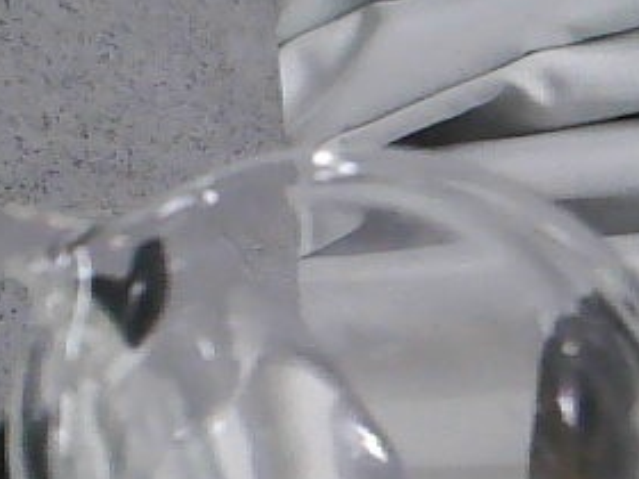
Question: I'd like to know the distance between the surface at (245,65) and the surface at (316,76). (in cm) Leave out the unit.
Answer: 5.0

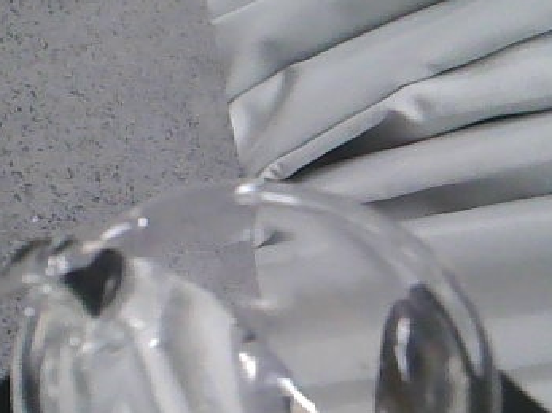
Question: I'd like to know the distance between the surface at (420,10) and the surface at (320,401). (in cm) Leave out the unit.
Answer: 47.3

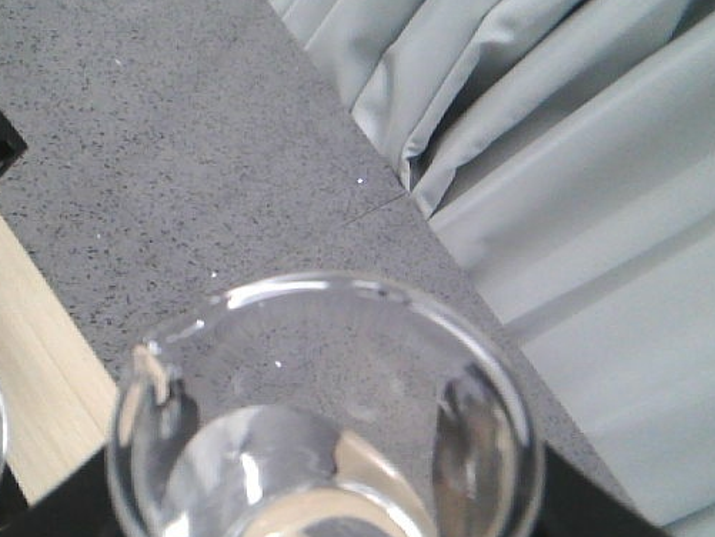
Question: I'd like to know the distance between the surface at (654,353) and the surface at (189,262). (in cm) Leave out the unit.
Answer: 35.5

